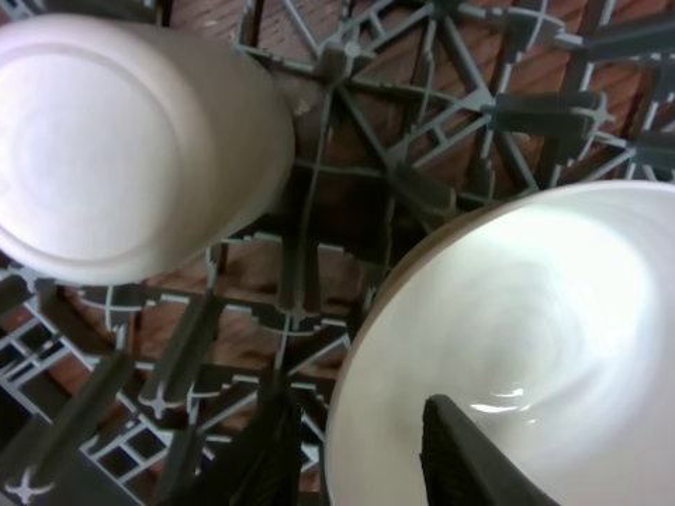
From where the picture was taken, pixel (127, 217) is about 99 mm away.
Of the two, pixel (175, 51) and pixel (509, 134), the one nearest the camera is pixel (175, 51).
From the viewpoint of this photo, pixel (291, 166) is 201 mm away.
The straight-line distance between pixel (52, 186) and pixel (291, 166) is 115 mm.
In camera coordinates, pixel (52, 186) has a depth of 95 mm.
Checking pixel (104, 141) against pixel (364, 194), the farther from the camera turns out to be pixel (364, 194).
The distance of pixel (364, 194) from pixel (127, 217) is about 126 mm.
